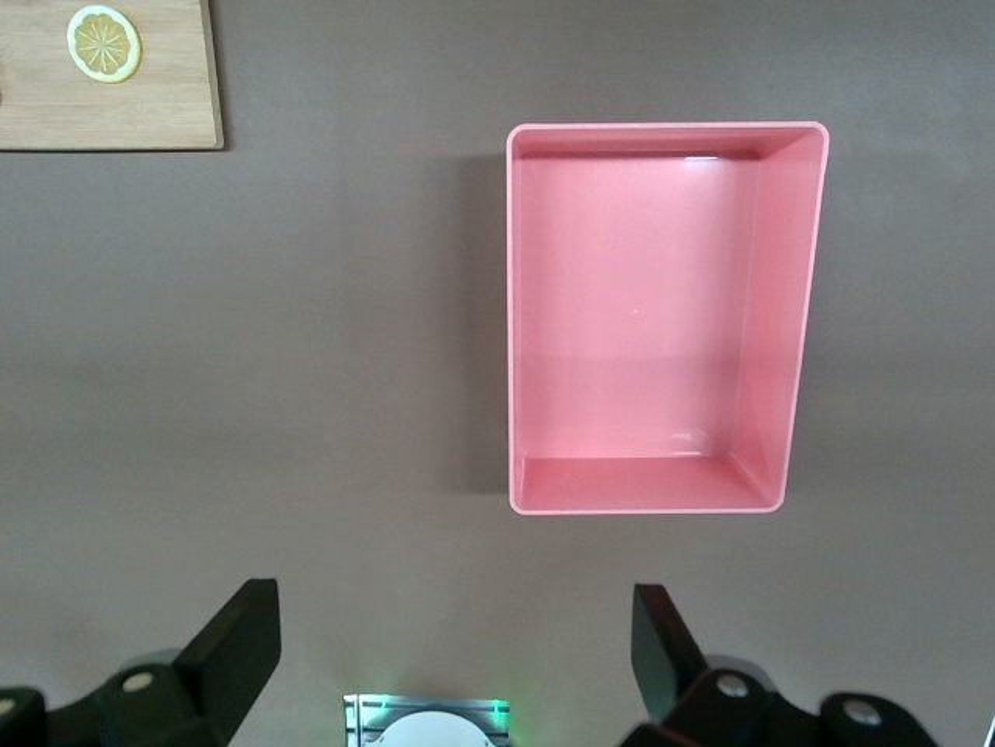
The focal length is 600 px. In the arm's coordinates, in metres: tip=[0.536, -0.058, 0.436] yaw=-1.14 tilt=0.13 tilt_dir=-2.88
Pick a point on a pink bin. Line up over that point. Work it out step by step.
Pink bin: at (659, 486)
Spot straight below the gripper: (495, 328)
Offset right in the image ≈ 0.153 m
Offset up in the image ≈ -0.141 m
Image right, in the arm's axes = (cos(yaw), sin(yaw)) = (cos(-1.14), sin(-1.14)) = (0.418, -0.909)
Image up, in the arm's axes = (-sin(yaw), cos(yaw)) = (0.909, 0.418)
Move = offset right × image right + offset up × image up = 0.153 × (0.418, -0.909) + (-0.141) × (0.909, 0.418) = (-0.064, -0.198) m
Target = tip + move = (0.536, -0.058) + (-0.064, -0.198) = (0.472, -0.256) m
Length of the move = √((-0.064)² + (-0.198)²) = 0.208 m
Lined up to begin with (within 0.02 m)? 0.208 ≥ 0.02, so no
